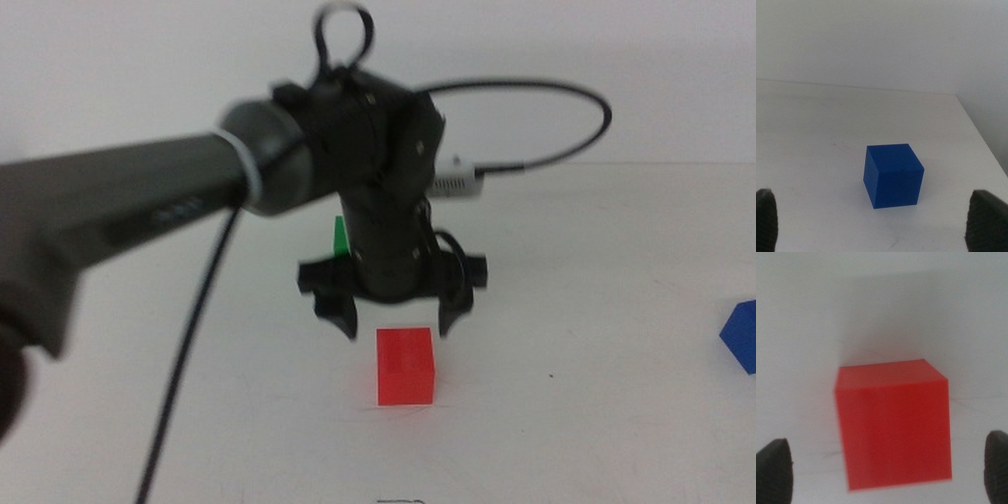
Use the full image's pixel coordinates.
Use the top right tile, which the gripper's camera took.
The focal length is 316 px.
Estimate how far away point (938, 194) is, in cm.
38.2
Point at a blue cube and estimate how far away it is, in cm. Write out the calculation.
Location: (892, 174)
Edge pixels: (892, 144), (895, 206)
Size in pixels = sqrt((895 - 892)^2 + (206 - 144)^2) = 62 px
Real size: about 6.9 cm
Depth = focal length * real size / size in pixels = 316 * 6.9 / 62 = 35.2 cm
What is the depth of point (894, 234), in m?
0.320
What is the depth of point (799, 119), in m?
0.505
